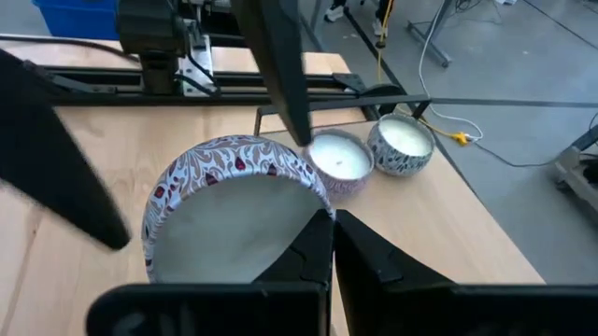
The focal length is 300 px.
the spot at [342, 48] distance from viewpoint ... 251 cm
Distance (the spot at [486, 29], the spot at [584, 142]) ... 203 cm
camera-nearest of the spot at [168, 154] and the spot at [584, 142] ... the spot at [168, 154]
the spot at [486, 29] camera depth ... 349 cm
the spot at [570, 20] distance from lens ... 399 cm
